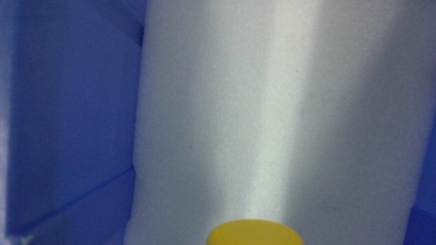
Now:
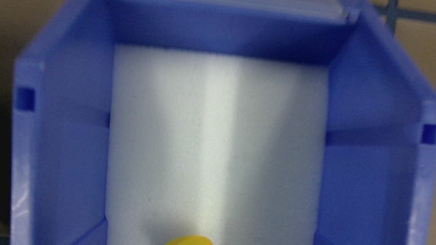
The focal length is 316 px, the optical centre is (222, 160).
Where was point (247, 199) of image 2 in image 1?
[323, 155]
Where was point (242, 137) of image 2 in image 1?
[324, 67]
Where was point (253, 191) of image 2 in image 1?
[332, 144]
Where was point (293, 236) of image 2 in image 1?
[381, 209]
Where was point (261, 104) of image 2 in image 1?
[354, 20]
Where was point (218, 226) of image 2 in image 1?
[279, 189]
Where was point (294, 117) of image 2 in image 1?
[400, 42]
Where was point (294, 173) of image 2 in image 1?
[392, 121]
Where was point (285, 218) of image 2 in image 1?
[373, 185]
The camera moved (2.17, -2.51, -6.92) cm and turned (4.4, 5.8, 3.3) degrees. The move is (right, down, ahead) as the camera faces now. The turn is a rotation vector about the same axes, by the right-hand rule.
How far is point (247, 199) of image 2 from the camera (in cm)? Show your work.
In image 1: (323, 155)
Lens distortion: small
Corrected for the turn = (323, 155) rotated by (-4.4, -5.8, -3.3) degrees = (289, 174)
Shift in x = 289 - 247 = 42 px
Pixels from centre = 289 - 222 = 67 px
Depth = (focal length * move right - pixels from centre * move ahead) / shift = (316 * 2.17 - 67 * (-6.92)) / 42 = (685.72 - (-463.64)) / 42 = 1149.36 / 42 = 27.4 cm
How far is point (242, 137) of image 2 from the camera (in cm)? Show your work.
In image 1: (324, 67)
Lens distortion: small
Corrected for the turn = (324, 67) rotated by (-4.4, -5.8, -3.3) degrees = (284, 90)
Shift in y = 90 - 137 = -47 px
Pixels from centre = 90 - 160 = -70 px
Depth = (focal length * move down - pixels from centre * move ahead) / shift = (316 * (-2.51) - (-70) * (-6.92)) / (-47) = (-793.16 - 484.4) / (-47) = -1277.56 / (-47) = 27.2 cm
